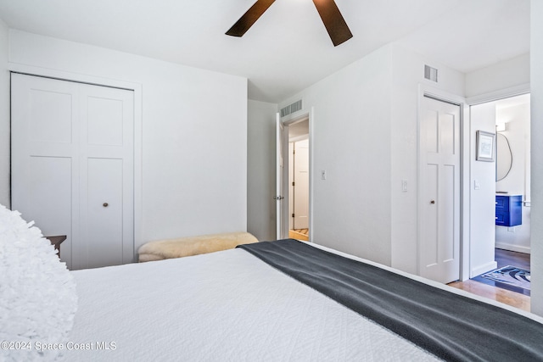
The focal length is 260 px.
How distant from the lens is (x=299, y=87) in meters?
3.47

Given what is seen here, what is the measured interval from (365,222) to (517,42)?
2.13 meters

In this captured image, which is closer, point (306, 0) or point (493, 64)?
point (306, 0)

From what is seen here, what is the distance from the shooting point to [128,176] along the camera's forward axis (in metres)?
2.56

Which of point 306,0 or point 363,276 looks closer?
point 363,276

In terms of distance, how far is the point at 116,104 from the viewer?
253cm

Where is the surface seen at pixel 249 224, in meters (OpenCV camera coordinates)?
(-0.35, 0.67, 3.96)

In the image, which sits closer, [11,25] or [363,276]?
[363,276]

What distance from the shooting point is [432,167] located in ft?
8.88

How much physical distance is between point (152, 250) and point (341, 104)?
2.47 metres

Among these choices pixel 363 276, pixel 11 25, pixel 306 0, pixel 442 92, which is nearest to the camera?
pixel 363 276

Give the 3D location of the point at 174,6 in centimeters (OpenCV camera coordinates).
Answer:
(-70, -126, 185)

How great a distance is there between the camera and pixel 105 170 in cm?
248

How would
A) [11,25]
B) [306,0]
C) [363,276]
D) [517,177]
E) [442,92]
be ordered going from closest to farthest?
[363,276], [306,0], [11,25], [442,92], [517,177]

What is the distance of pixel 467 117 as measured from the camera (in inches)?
118

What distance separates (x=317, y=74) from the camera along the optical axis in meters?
3.01

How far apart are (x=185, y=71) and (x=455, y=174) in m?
3.23

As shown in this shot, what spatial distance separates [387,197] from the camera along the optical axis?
92.7 inches

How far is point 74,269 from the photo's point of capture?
7.75 feet

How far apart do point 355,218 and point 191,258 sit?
5.74 ft

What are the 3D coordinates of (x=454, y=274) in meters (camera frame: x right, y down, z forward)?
(2.07, 1.06, 2.92)

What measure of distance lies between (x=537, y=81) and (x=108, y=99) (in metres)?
3.21

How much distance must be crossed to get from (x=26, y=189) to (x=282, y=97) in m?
3.11
